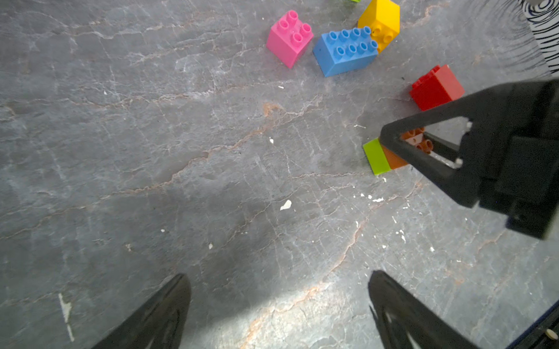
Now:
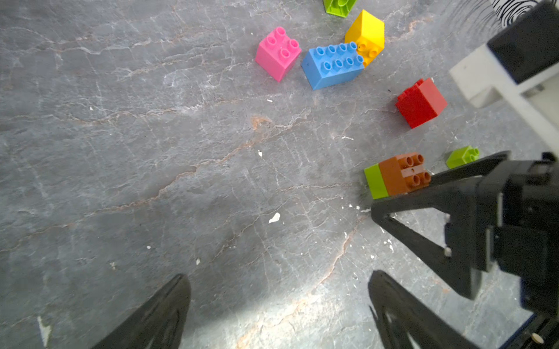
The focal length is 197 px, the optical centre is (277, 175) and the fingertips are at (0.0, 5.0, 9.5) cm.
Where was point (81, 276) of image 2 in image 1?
[98, 257]
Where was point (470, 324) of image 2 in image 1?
[483, 317]
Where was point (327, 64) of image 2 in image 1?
[340, 49]
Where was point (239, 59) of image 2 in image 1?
[250, 44]
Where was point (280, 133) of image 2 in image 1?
[292, 120]
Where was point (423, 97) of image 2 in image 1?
[439, 84]
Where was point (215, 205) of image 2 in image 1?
[227, 191]
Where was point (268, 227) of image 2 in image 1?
[280, 214]
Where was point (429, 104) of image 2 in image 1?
[445, 92]
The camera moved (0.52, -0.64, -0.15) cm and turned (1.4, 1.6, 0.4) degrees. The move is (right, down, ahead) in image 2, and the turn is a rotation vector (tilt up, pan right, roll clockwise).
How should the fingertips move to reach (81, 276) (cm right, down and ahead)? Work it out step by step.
In image 1: (98, 257)
Lens distortion: small
Corrected for the turn = (98, 257) rotated by (-1.4, -1.6, -0.4) degrees = (86, 266)
Parallax in y = 266 - 276 = -10 px
Pixels from centre = 266 - 175 = 91 px
Depth = (focal length * move down - pixels from centre * move ahead) / parallax = (197 * (-0.64) - 91 * (-0.15)) / (-10) = (-126.08 - (-13.65)) / (-10) = -112.43 / (-10) = 11.2 cm
Right of the camera: about -11.2 cm
Down from the camera: about 5.4 cm
From the fingertips = (right, down, depth) - fingertips = (-11.2, 5.4, 11.2) - (0.0, 5.0, 9.5) = (-11.2, 0.4, 1.7) cm
Is that point where the fingertips would close? no
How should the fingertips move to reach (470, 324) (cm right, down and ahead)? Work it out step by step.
In image 1: (483, 317)
Lens distortion: small
Corrected for the turn = (483, 317) rotated by (-1.4, -1.6, -0.4) degrees = (476, 319)
Parallax in x = 476 - 470 = 6 px, too small to triangulate
Depth by eye: about 21.1 cm
Right of the camera: about 20.8 cm
Down from the camera: about 15.1 cm
From the fingertips = (right, down, depth) - fingertips = (20.8, 15.1, 21.1) - (0.0, 5.0, 9.5) = (20.8, 10.1, 11.6) cm
Is that point where the fingertips would close? no
